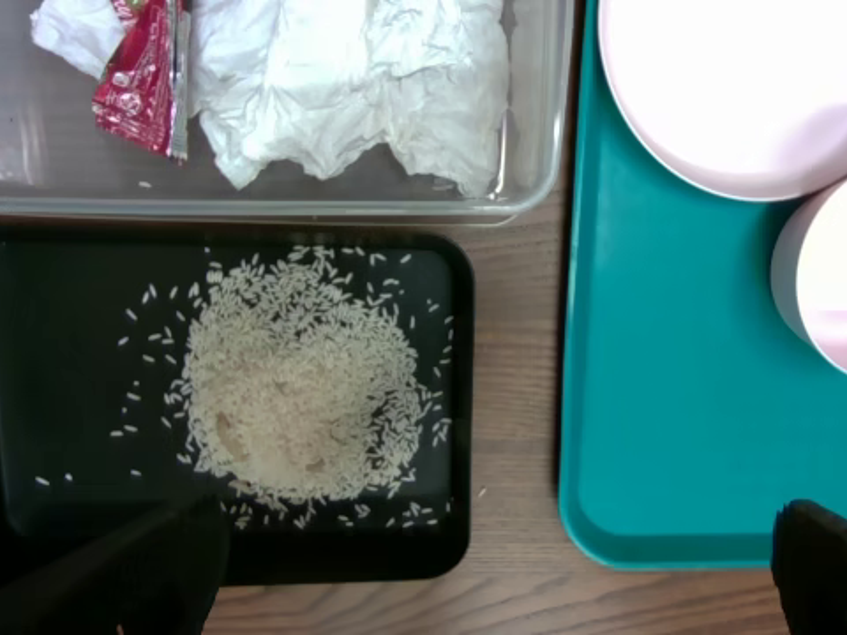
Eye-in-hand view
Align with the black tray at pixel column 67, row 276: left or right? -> left
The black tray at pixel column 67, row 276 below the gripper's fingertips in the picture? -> no
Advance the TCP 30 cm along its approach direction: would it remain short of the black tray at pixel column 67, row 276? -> no
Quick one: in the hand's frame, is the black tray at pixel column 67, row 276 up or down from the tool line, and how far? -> 4.1 cm down
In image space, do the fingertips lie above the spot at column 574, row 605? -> yes
